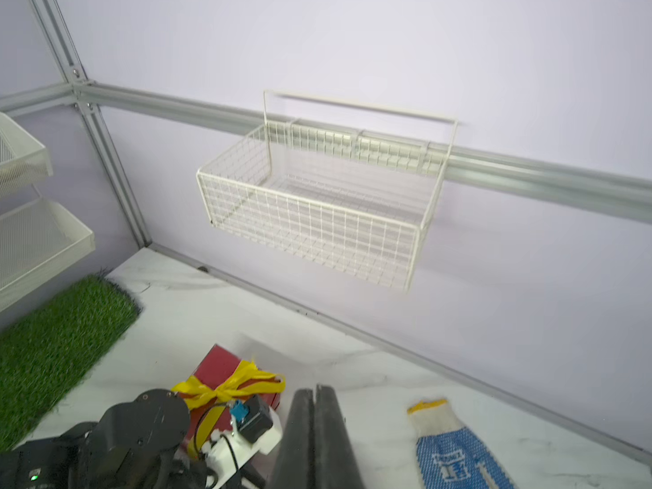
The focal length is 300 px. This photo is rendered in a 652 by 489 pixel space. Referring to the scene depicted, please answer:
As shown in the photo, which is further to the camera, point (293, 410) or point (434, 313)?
point (434, 313)

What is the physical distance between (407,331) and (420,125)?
14.99 inches

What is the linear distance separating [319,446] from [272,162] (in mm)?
475

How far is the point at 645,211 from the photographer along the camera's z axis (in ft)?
1.064

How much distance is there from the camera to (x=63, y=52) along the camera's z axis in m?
0.563

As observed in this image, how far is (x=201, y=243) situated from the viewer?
0.760 m

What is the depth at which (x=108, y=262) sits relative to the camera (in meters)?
0.784

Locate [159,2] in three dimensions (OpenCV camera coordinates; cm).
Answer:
(-25.9, -35.0, 44.1)

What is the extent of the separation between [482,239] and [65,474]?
52.6 cm

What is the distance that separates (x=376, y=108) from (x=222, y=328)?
0.507 m

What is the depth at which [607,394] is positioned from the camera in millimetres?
499

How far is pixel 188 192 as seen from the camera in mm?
666

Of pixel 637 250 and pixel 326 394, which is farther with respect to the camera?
pixel 637 250

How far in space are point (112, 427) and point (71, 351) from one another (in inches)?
18.35

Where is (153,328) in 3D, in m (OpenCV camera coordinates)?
(-0.375, 0.170, 0.637)

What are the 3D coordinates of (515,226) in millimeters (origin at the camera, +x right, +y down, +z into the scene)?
(248, -24, 409)

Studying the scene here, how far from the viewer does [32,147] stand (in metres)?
0.472

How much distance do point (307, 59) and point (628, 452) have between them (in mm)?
753

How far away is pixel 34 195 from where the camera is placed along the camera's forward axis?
1.899ft

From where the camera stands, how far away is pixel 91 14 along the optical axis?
50.8 cm

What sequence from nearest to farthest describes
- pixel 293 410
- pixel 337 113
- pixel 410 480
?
pixel 293 410
pixel 337 113
pixel 410 480

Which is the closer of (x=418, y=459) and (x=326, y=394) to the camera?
(x=326, y=394)

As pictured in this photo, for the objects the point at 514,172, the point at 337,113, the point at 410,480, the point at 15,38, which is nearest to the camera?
the point at 514,172
